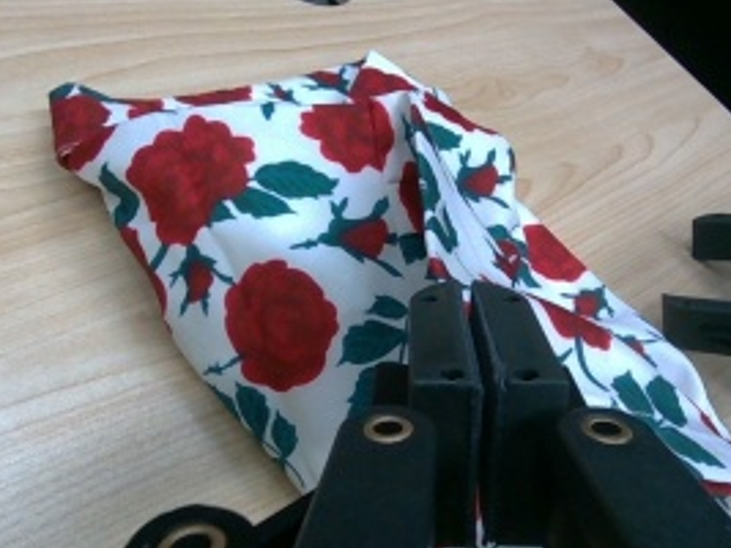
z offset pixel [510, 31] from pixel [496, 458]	29.4 centimeters.
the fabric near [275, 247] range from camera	18.3 centimeters.
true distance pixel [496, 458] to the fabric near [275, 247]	12.0 centimeters.
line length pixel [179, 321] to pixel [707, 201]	29.8 centimeters.
